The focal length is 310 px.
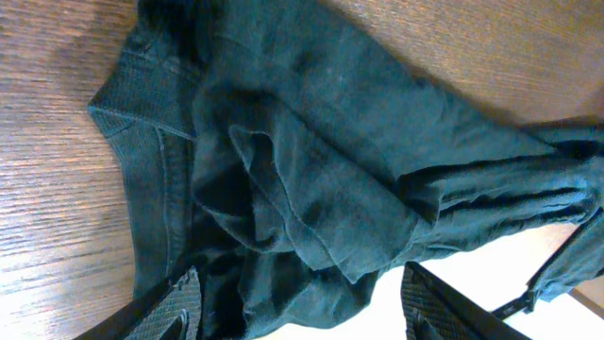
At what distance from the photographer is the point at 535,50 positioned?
0.648 feet

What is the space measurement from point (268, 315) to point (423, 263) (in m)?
0.205

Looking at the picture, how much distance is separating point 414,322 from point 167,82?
106mm

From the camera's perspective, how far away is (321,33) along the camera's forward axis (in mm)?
117

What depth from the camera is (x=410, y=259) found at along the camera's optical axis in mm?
257

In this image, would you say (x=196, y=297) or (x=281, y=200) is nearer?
(x=196, y=297)

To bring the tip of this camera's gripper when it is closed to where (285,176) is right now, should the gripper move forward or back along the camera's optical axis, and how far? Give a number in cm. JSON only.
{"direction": "forward", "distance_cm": 2.6}

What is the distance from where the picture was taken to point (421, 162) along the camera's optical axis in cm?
19.2

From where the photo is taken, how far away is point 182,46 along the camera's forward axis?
0.326 feet

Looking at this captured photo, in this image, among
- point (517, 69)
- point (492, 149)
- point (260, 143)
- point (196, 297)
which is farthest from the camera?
point (492, 149)

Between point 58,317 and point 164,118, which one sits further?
point 58,317

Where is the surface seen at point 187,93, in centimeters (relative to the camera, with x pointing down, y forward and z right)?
(-2.7, 10.6, -4.0)

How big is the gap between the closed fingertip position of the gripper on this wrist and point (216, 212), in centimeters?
4.3

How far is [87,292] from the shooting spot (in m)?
0.136

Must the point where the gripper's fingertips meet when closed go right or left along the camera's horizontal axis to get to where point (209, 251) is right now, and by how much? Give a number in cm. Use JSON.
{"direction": "left", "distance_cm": 4.1}

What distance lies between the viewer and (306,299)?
0.500 feet

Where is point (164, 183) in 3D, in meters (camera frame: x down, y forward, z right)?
(0.005, 0.120, -0.054)

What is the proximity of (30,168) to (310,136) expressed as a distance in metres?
0.100

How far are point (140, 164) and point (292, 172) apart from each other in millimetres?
57

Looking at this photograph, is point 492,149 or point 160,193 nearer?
point 160,193

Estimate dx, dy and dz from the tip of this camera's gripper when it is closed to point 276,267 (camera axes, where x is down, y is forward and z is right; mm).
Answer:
(12, 49, -12)

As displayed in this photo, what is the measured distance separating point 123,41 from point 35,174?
0.177 ft

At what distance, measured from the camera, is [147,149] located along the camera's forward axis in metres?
0.111

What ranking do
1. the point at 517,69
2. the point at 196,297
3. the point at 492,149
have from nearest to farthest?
1. the point at 196,297
2. the point at 517,69
3. the point at 492,149

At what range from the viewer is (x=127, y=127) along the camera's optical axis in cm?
10.4

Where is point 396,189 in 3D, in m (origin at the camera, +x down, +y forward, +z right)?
(0.011, 0.189, 0.058)

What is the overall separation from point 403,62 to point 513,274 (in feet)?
1.671
